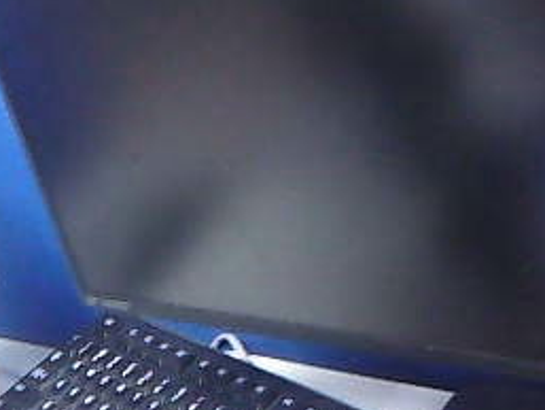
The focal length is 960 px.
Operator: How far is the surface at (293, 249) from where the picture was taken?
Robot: 48.6 centimetres
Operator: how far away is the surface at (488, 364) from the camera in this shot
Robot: 47.3 centimetres
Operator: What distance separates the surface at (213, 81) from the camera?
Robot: 44.5 centimetres
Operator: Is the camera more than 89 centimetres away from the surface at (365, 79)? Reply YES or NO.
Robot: NO
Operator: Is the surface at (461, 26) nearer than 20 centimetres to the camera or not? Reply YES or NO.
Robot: NO
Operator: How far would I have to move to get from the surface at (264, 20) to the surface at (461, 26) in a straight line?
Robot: 8.6 centimetres
